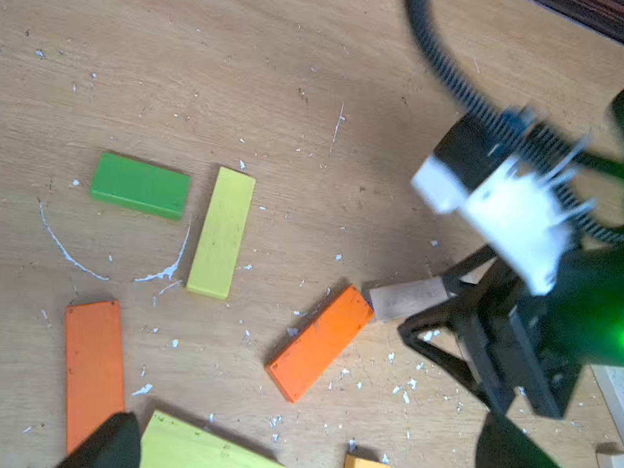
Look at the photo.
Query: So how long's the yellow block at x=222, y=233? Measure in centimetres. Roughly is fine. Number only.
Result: 9
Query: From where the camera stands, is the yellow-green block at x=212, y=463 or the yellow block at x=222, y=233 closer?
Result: yellow-green block
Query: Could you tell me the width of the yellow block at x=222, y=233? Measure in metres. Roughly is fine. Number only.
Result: 0.03
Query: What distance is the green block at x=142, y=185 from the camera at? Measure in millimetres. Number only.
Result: 266
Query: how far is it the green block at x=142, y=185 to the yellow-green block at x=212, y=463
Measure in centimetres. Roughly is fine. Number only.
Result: 17
